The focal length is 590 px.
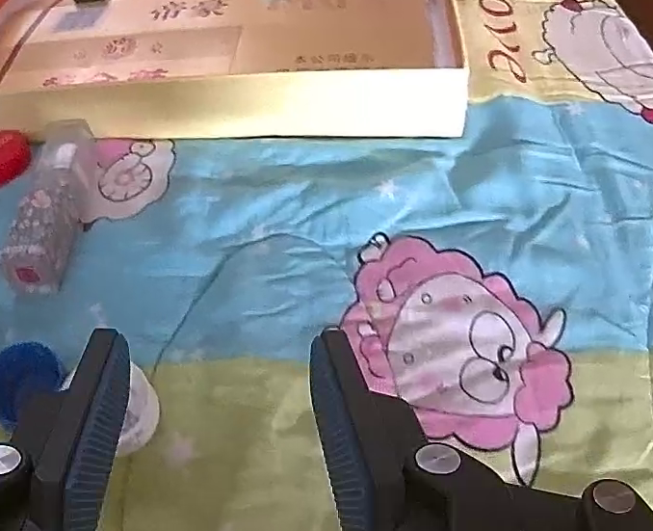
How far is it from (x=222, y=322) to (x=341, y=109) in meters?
0.100

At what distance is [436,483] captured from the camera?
3.13 inches

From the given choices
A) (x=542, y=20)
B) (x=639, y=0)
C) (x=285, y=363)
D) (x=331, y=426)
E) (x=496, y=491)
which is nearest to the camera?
(x=496, y=491)

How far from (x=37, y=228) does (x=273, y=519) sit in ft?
0.445

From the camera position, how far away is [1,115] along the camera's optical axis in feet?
0.824

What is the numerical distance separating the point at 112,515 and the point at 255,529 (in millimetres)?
42

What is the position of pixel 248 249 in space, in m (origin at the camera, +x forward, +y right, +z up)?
(0.213, -0.028, 0.006)

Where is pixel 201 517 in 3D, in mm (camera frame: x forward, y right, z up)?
(154, -32, -71)

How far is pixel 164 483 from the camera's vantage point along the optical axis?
0.161 meters

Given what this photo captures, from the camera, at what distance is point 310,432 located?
169 millimetres

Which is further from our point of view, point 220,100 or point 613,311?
point 220,100

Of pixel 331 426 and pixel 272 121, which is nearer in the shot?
pixel 331 426

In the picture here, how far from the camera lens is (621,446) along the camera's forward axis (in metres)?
0.158

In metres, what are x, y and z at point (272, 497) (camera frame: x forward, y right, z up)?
(0.157, -0.013, -0.065)

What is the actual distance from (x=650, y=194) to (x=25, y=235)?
0.246 m

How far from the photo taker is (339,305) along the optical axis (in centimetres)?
19.6

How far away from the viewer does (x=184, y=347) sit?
19.0cm

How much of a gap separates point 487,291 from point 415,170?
0.061 meters

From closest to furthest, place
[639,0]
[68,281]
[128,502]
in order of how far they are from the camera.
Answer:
[128,502] < [68,281] < [639,0]

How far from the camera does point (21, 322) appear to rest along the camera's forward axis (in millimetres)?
199

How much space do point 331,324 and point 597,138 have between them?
14.5cm

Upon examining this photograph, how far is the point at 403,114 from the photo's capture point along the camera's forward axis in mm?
235
